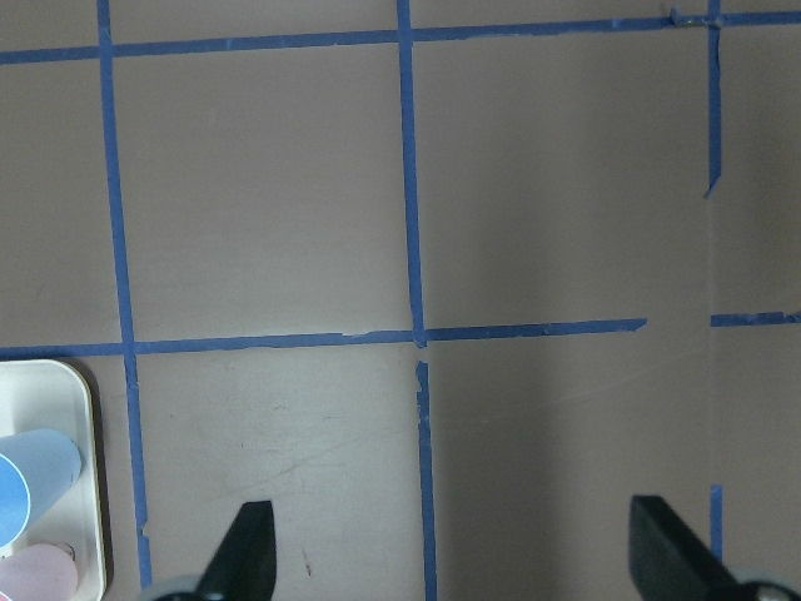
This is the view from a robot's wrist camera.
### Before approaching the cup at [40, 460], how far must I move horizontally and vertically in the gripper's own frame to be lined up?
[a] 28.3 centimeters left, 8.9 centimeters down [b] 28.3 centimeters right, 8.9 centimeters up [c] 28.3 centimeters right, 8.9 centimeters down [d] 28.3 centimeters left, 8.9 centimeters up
a

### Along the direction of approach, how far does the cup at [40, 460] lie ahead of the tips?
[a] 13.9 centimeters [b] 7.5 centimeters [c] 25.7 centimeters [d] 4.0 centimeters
c

